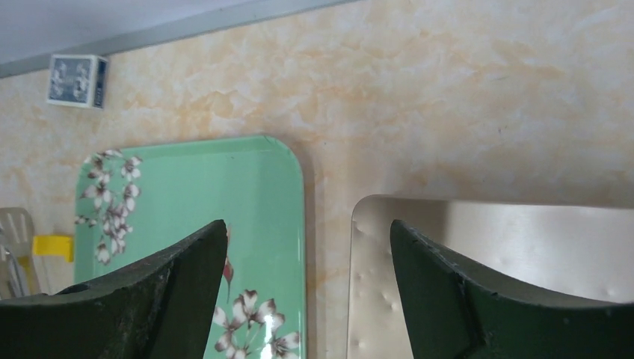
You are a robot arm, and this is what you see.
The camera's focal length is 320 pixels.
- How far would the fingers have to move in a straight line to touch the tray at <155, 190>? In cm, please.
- Approx. 27.7 centimeters
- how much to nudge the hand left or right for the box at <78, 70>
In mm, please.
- Left: 294 millimeters
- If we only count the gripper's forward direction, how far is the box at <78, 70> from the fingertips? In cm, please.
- Approx. 28.4 centimeters
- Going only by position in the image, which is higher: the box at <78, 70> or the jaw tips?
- The box at <78, 70>
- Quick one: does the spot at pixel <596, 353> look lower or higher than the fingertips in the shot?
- Lower
